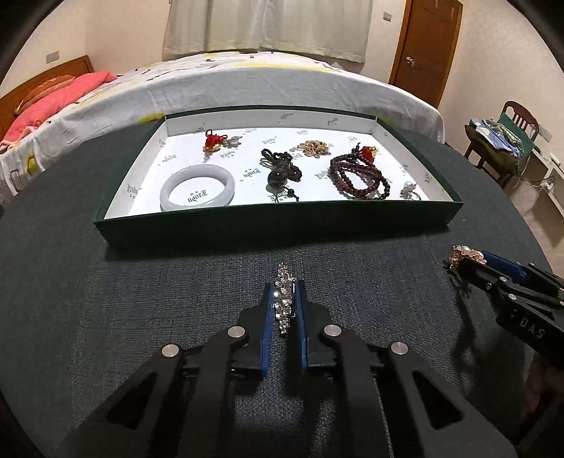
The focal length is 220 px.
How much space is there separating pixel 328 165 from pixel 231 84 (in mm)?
338

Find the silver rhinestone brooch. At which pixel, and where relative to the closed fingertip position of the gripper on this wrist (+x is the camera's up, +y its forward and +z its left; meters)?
[284,304], offset (-0.005, -0.010, 0.000)

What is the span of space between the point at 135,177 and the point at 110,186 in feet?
0.139

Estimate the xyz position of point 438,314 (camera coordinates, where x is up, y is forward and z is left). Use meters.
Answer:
(-0.059, 0.124, -0.115)

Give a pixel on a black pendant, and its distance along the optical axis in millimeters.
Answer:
(280, 170), 187 millimeters

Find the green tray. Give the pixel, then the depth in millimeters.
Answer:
(275, 229), 146 millimeters

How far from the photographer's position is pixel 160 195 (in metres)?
0.163

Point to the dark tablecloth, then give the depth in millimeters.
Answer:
(141,282), 122 millimeters

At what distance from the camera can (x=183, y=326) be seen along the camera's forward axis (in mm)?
109

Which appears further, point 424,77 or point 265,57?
point 424,77

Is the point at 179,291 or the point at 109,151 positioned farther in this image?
the point at 109,151

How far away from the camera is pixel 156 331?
4.09 inches

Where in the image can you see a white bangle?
(196, 187)

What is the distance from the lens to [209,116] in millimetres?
253

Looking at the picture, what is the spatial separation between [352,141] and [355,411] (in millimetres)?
313

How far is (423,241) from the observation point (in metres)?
0.171

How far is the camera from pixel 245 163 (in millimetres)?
215

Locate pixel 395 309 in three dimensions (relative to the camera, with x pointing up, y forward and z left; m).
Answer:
(-0.050, 0.127, -0.075)

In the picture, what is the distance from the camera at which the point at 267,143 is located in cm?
24.9

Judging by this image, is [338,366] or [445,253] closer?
[338,366]

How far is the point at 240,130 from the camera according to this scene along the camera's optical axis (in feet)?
0.885

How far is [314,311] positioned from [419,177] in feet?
0.753
